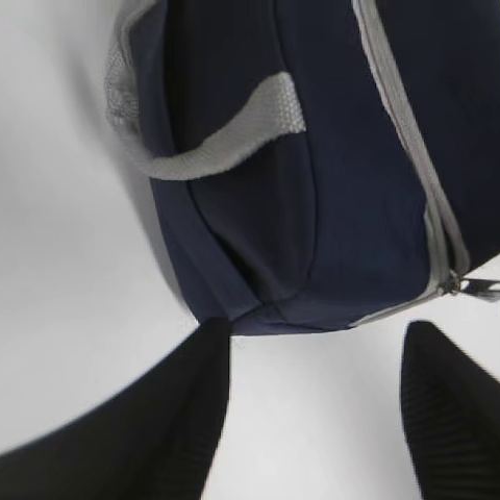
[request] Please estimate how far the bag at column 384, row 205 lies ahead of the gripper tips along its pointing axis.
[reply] 7.8 centimeters
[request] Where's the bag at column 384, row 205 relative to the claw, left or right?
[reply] right
